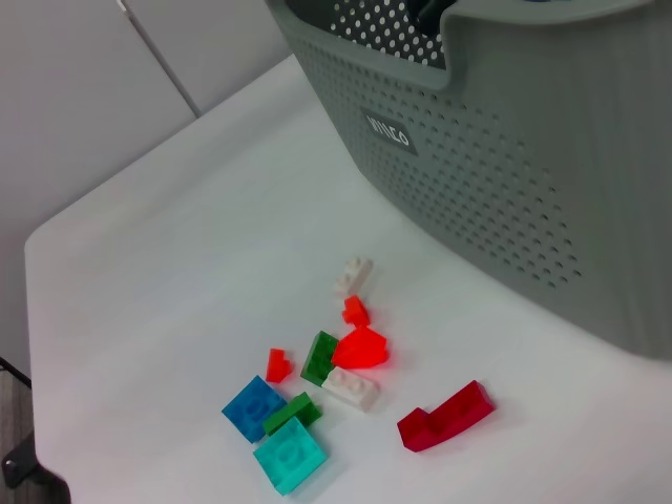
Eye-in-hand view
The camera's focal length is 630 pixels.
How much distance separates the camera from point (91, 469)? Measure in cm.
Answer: 43.5 centimetres.
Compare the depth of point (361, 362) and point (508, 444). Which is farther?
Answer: Point (361, 362).
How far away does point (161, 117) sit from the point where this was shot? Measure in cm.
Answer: 77.6 centimetres.
